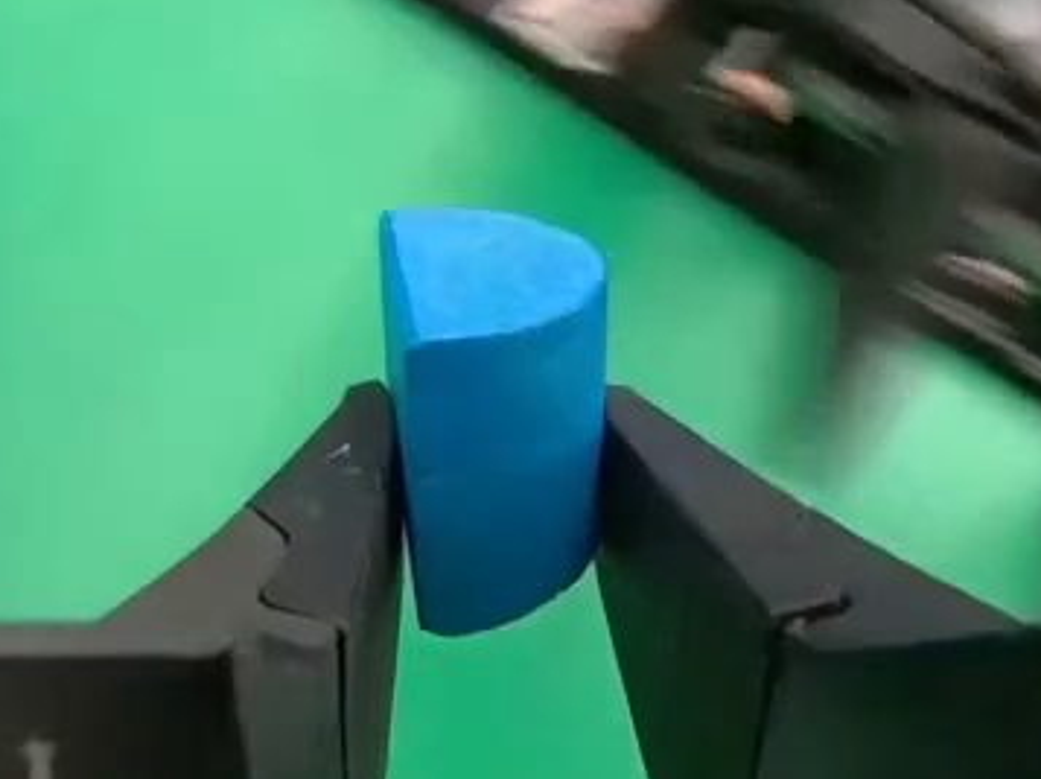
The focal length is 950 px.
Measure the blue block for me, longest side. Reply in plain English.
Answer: In the real world, the longest dimension of the blue block is about 4.3 centimeters.
